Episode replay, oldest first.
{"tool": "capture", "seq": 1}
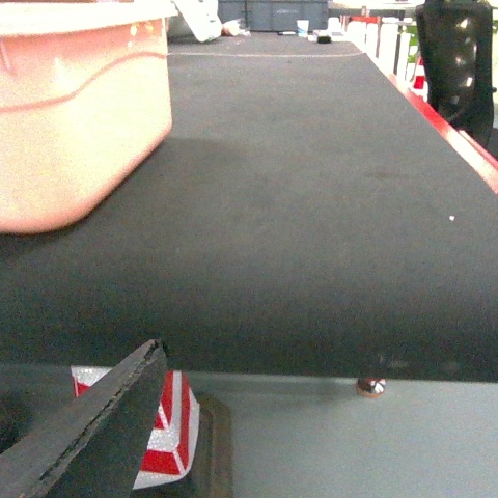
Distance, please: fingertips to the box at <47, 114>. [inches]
10.4 inches from the fingertips.
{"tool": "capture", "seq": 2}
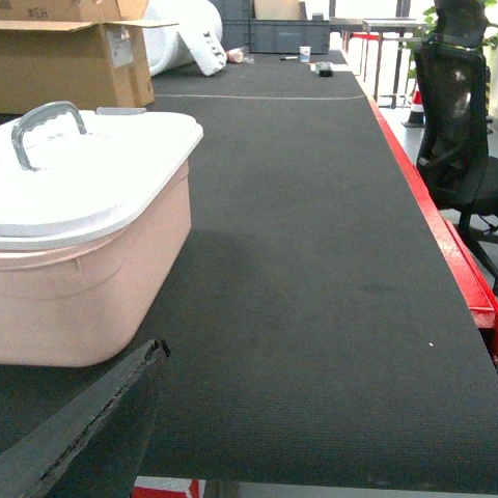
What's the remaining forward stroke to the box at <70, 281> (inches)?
7.0 inches from the fingertips.
